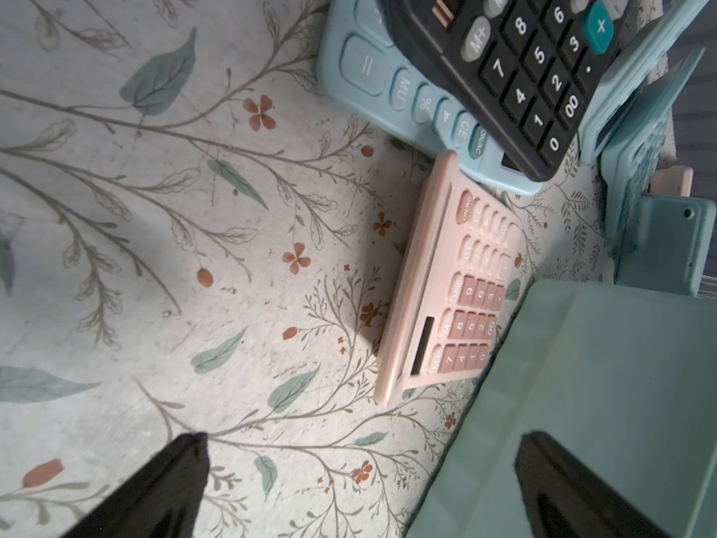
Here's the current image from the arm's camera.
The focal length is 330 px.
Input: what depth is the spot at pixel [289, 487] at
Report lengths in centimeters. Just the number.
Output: 18.7
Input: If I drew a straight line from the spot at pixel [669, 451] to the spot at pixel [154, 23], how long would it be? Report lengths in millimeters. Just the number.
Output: 277
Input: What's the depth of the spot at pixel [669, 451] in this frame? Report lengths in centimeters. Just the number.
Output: 16.2
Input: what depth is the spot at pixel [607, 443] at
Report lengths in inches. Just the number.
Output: 7.2
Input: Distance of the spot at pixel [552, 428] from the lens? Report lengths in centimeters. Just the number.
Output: 21.0
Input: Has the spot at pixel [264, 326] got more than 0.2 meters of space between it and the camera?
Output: nope
